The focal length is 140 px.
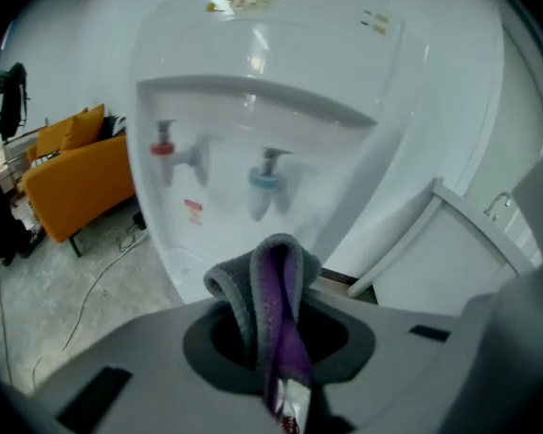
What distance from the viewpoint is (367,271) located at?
2.386 feet

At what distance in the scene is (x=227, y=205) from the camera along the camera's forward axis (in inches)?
7.34

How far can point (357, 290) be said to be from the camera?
2.433ft

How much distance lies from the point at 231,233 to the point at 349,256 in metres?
0.71

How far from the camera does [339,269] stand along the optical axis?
0.77 meters

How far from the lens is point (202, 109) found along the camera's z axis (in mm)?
125

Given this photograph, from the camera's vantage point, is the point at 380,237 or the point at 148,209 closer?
the point at 148,209

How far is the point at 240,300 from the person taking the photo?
0.06 m

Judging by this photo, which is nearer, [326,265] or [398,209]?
[398,209]

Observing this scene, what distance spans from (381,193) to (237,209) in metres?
0.59

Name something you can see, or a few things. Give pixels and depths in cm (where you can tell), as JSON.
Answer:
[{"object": "water dispenser", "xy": [261, 61]}, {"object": "small red-and-white sticker", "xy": [192, 209], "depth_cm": 20.7}]

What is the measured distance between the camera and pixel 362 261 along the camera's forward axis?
0.69 metres

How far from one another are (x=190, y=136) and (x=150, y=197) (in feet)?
0.43

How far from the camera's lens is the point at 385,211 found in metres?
0.52

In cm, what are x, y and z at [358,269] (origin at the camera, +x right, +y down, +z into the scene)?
(51.4, 31.4, 73.3)

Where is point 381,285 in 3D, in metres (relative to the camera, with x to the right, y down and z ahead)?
(0.580, 0.367, 0.595)

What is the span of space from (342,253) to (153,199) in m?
0.79
